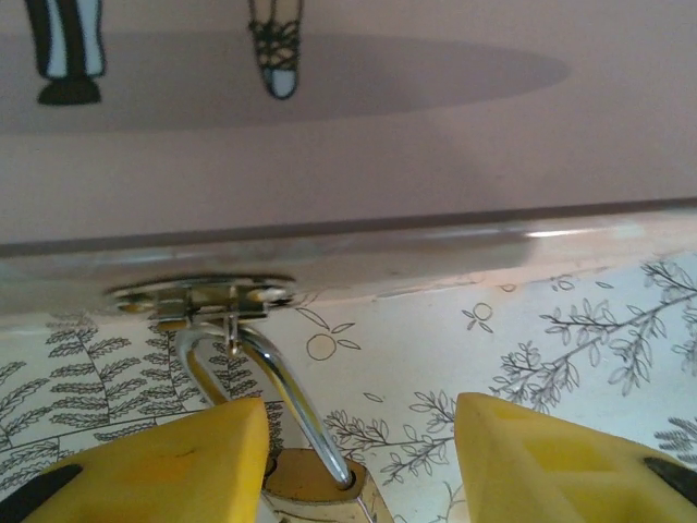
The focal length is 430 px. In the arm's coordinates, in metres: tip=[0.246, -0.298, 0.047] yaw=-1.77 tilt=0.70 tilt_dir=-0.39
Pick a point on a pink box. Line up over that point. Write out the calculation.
Pink box: at (349, 165)
Where the gripper would land: (343, 403)
Error right in the picture ~ -0.010 m
Error up in the picture ~ 0.034 m
Picture right, in the arm's axes = (cos(yaw), sin(yaw)) = (cos(-1.77), sin(-1.77)) = (-0.198, -0.980)
Picture up, in the arm's axes = (-sin(yaw), cos(yaw)) = (0.980, -0.198)
Move = error right * picture right + error up * picture up = -0.010 * (-0.198, -0.980) + 0.034 * (0.980, -0.198) = (0.035, 0.003) m
New position = tip + move = (0.246, -0.298) + (0.035, 0.003) = (0.281, -0.295) m
Length of the move = sqrt(0.035**2 + 0.003**2) = 0.035 m
Lined up to begin with (within 0.02 m)? 0.035 >= 0.02, so no
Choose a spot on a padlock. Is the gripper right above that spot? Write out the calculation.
Padlock: at (316, 485)
Where the gripper would land: (343, 403)
Error right in the picture ~ -0.008 m
Error up in the picture ~ -0.021 m
Picture right, in the arm's axes = (cos(yaw), sin(yaw)) = (cos(-1.77), sin(-1.77)) = (-0.198, -0.980)
Picture up, in the arm's axes = (-sin(yaw), cos(yaw)) = (0.980, -0.198)
Move = error right * picture right + error up * picture up = -0.008 * (-0.198, -0.980) + (-0.021) * (0.980, -0.198) = (-0.019, 0.012) m
New position = tip + move = (0.246, -0.298) + (-0.019, 0.012) = (0.227, -0.286) m
Length of the move = sqrt((-0.019)**2 + 0.012**2) = 0.022 m
Lined up (within 0.02 m)? 0.022 >= 0.02, so no
